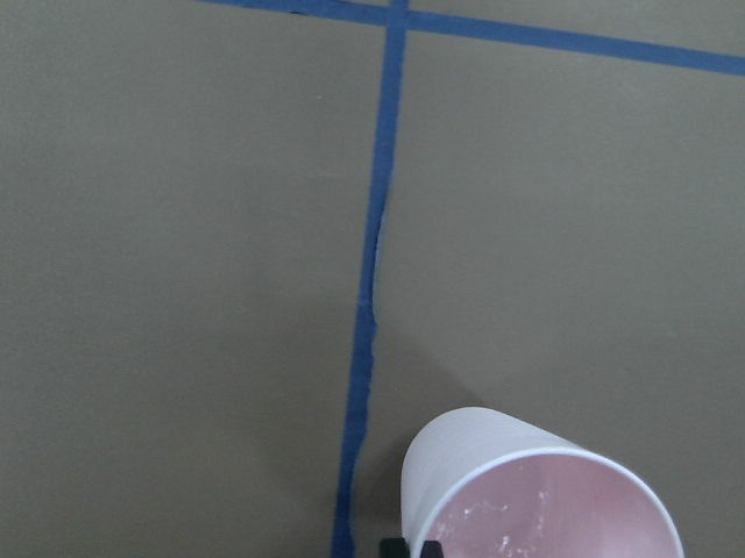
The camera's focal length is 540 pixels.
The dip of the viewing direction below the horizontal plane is 83 degrees.
